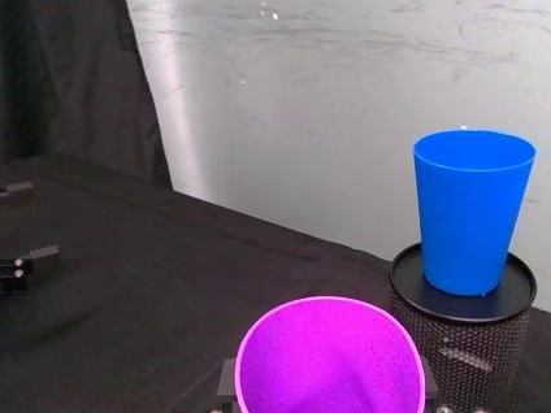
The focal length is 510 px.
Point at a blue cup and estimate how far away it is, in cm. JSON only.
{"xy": [473, 173], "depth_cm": 24.9}
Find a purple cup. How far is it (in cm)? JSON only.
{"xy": [329, 369], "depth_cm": 16.8}
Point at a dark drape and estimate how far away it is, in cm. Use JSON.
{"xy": [8, 57], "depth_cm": 78.9}
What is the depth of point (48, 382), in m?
0.383
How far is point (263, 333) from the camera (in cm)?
15.6
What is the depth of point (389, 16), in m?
0.704
